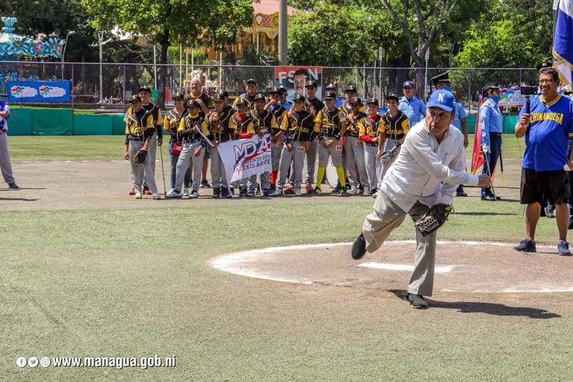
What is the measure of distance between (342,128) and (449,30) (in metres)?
38.6

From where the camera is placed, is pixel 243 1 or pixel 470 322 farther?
pixel 243 1

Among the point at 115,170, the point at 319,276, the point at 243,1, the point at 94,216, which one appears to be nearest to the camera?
the point at 319,276

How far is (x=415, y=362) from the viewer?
591 cm

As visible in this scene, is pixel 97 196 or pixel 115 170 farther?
pixel 115 170

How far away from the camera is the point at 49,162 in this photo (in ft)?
77.8

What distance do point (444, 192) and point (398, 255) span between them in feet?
8.88

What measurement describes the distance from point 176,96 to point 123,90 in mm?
19534

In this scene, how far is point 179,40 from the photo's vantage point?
45.0 metres

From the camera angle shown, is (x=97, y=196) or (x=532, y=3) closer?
(x=97, y=196)

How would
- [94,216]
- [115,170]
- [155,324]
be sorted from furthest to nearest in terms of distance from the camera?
[115,170]
[94,216]
[155,324]

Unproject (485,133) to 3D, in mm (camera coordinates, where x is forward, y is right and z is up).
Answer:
(16500, 3770, 1084)

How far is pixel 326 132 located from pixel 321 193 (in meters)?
1.26

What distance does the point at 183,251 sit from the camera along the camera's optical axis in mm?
10852

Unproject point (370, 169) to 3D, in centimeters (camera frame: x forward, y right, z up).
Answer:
(1730, 167, 42)

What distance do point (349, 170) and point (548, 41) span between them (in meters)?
55.1

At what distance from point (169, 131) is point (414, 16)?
4510cm

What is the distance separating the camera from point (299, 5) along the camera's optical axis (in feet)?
243

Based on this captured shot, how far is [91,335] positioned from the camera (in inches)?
258

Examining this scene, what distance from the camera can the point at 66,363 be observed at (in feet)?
19.1

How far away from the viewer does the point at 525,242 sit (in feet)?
35.1

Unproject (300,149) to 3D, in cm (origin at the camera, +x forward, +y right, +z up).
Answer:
(1772, 28, 84)

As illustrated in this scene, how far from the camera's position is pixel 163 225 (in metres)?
13.0
